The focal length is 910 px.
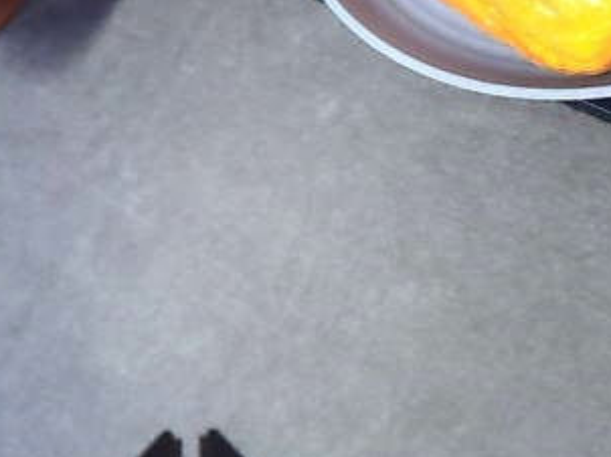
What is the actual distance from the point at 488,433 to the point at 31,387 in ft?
0.571

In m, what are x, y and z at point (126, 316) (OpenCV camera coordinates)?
(-0.069, 0.034, 0.346)

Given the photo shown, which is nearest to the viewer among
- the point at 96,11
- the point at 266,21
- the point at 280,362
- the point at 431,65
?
the point at 431,65

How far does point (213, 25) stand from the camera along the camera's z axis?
359 mm

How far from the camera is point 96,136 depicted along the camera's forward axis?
366 mm

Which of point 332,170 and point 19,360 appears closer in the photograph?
point 332,170

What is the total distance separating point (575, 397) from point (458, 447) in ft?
0.129

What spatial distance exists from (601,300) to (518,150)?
5.6cm

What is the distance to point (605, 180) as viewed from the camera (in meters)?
0.308

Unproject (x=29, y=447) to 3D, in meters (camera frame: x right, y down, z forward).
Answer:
(-0.108, 0.087, 0.348)

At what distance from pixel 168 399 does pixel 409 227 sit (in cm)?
10.8

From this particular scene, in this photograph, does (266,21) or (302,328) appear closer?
(302,328)

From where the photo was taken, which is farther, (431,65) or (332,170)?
(332,170)

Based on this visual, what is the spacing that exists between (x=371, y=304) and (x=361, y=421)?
0.132 ft

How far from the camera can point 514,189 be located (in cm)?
31.6

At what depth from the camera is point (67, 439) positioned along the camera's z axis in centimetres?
34.4

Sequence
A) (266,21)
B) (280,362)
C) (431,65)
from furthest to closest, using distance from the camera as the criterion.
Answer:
(266,21) > (280,362) > (431,65)

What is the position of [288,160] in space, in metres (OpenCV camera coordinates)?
(-0.006, -0.025, 0.340)

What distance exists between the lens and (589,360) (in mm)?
299

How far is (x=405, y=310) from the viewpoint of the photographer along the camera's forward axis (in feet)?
1.041

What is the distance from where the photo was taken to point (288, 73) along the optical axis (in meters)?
0.346

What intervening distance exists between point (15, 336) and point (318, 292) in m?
0.128

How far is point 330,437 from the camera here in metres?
0.316
